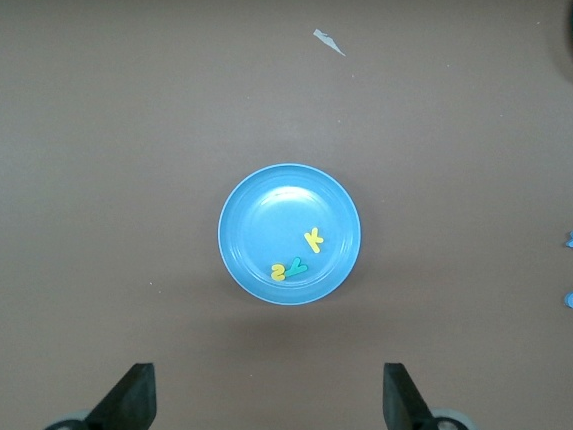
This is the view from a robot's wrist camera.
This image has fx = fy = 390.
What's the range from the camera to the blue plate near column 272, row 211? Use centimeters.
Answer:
Roughly 55.4 cm from the viewpoint.
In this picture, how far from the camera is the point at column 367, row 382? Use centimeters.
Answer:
I'd estimate 56.9 cm.
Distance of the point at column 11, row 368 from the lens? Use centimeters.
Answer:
The point at column 11, row 368 sits about 57.7 cm away.
